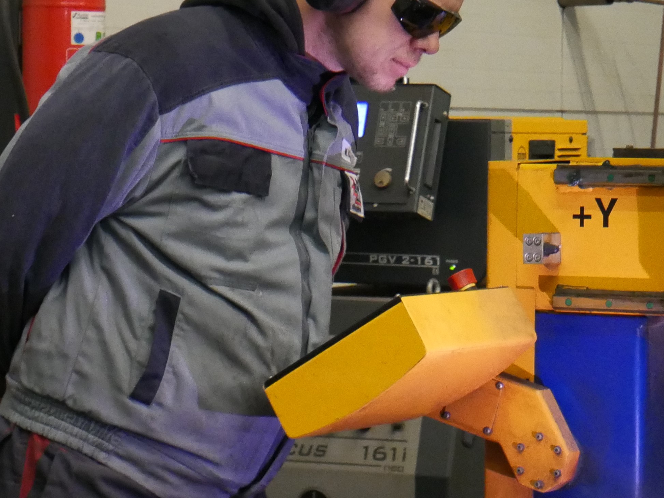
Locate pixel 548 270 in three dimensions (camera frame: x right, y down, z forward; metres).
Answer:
(0.41, 0.04, 2.70)

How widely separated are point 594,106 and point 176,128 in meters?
5.31

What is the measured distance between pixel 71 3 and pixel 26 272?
6.37ft

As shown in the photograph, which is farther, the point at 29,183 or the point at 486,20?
the point at 486,20

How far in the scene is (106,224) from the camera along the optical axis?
73.9 inches

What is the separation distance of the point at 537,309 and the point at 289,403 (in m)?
0.99

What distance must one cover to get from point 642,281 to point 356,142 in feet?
2.03

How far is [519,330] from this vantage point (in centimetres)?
212

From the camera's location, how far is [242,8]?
195cm

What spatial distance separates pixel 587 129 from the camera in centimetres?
555

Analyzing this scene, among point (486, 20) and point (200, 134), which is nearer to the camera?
point (200, 134)

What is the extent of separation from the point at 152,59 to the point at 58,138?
0.52ft

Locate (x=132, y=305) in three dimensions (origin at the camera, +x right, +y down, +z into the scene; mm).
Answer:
(-253, 71, 1845)

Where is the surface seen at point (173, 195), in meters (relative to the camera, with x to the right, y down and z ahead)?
(-0.20, -0.07, 1.86)

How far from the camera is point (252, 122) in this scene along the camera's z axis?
1.88 metres

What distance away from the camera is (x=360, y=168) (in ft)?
9.90

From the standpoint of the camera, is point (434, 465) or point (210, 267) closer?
point (210, 267)

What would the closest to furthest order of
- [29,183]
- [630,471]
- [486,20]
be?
[29,183] < [630,471] < [486,20]

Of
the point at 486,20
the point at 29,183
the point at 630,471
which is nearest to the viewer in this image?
the point at 29,183

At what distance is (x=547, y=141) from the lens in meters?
3.58

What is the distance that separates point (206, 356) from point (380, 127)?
4.21 feet

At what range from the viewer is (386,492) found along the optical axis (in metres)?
2.89

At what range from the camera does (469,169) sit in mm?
2980
